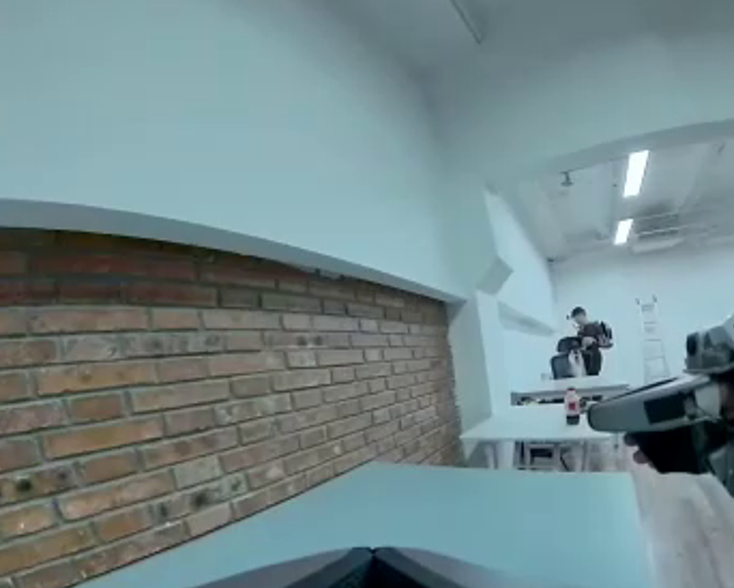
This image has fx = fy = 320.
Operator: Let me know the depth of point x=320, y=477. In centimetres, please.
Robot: 83.0
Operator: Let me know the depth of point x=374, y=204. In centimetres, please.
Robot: 121.3
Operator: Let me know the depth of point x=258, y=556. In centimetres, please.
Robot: 43.9
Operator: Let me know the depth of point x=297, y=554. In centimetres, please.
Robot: 44.3
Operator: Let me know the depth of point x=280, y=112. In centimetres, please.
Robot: 93.0
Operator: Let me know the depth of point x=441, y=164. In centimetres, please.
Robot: 198.5
